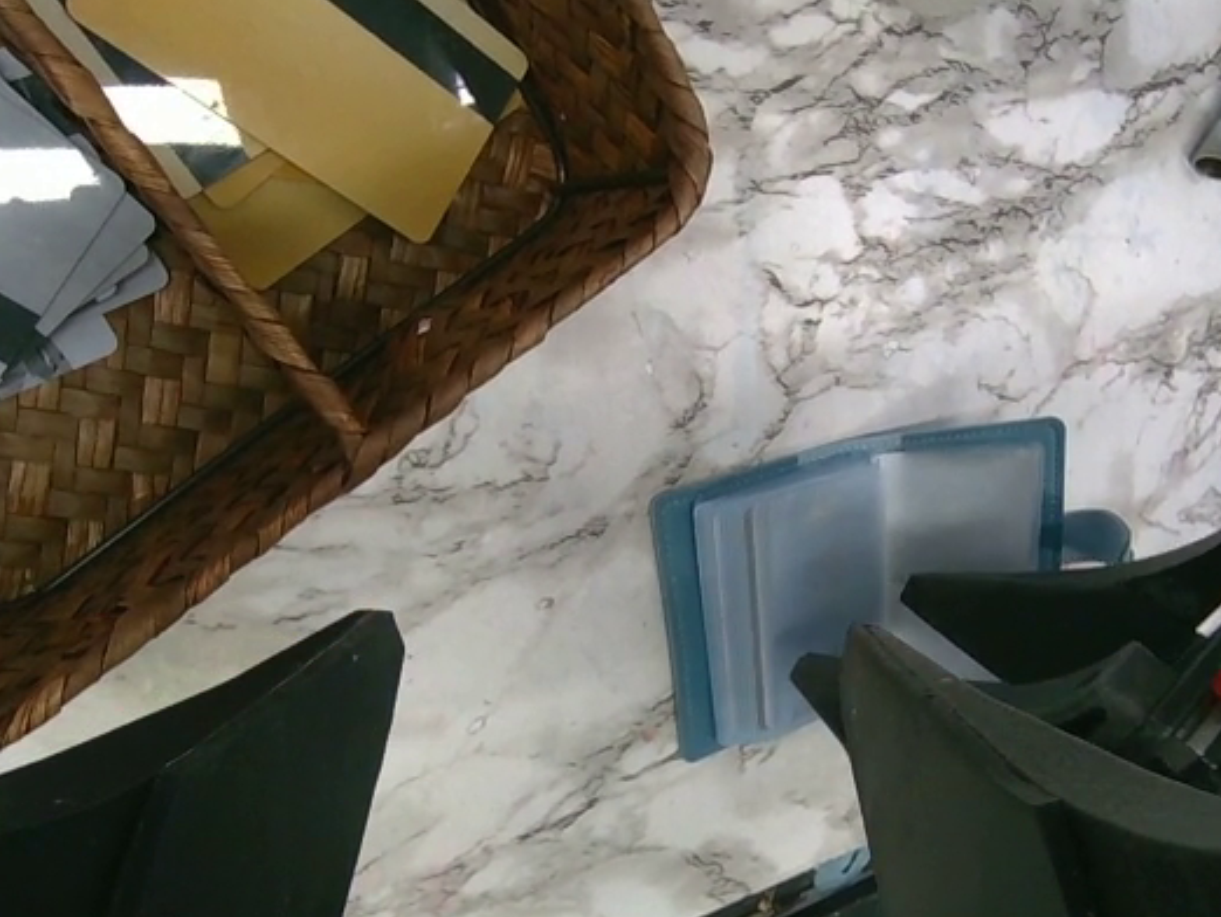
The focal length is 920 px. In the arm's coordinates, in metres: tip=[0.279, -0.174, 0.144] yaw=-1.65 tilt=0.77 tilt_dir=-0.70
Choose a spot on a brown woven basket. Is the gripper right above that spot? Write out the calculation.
Brown woven basket: at (69, 518)
Where the gripper would land: (400, 491)
Error right in the image ≈ -0.080 m
Error up in the image ≈ 0.003 m
Image right, in the arm's axes = (cos(yaw), sin(yaw)) = (cos(-1.65), sin(-1.65)) = (-0.079, -0.997)
Image up, in the arm's axes = (-sin(yaw), cos(yaw)) = (0.997, -0.079)
Move = error right × image right + error up × image up = -0.080 × (-0.079, -0.997) + 0.003 × (0.997, -0.079) = (0.009, 0.080) m
New position = tip + move = (0.279, -0.174) + (0.009, 0.080) = (0.288, -0.094) m
Length of the move = √(0.009² + 0.080²) = 0.081 m
Lined up (within 0.02 m)? 0.081 ≥ 0.02, so no
